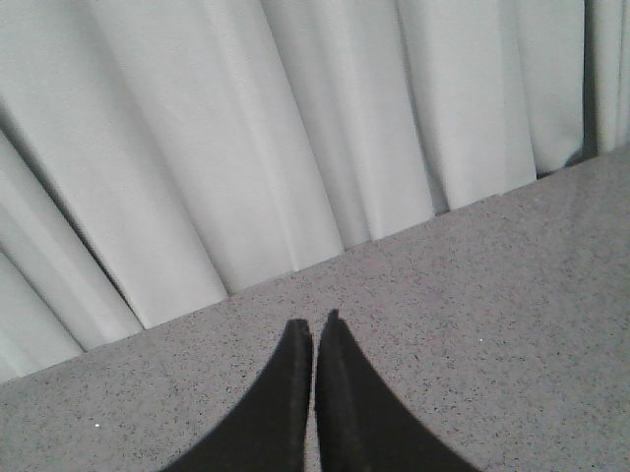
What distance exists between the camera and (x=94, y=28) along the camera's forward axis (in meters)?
0.43

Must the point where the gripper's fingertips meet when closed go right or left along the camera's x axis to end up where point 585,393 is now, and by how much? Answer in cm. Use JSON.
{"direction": "right", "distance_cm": 22.4}

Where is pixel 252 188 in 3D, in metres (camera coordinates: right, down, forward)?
(-0.072, -0.032, 0.548)

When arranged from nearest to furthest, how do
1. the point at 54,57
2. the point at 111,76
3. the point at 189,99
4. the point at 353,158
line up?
the point at 54,57 < the point at 111,76 < the point at 189,99 < the point at 353,158

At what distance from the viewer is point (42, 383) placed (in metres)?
0.55

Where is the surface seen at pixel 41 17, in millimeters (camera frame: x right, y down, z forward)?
(-226, -164, 403)

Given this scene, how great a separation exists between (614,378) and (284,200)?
35.0 cm

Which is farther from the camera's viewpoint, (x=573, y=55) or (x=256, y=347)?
(x=573, y=55)

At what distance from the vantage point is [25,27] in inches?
15.77

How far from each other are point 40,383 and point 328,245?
1.189ft

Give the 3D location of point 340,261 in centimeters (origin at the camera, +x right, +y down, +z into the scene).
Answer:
(3.1, 5.6, 61.2)

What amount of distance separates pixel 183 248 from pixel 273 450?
0.51m

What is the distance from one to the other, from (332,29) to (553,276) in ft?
1.12

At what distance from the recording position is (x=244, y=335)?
543mm

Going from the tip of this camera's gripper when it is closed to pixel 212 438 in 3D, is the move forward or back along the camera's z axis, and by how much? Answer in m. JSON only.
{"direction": "back", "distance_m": 0.049}

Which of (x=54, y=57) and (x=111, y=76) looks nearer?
(x=54, y=57)

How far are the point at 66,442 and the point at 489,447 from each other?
394mm

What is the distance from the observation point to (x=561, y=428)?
0.39 m

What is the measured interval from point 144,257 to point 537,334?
0.41 m

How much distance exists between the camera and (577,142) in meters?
0.70

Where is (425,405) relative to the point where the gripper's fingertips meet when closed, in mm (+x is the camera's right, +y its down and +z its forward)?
(97, 133, 313)

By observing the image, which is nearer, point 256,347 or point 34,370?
point 256,347

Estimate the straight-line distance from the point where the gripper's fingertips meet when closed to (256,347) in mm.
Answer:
428

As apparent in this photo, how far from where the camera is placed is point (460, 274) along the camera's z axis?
21.57 inches

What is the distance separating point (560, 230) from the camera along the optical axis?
0.57 m

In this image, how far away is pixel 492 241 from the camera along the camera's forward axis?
0.58 m

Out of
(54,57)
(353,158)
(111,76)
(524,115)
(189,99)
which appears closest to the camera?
(54,57)
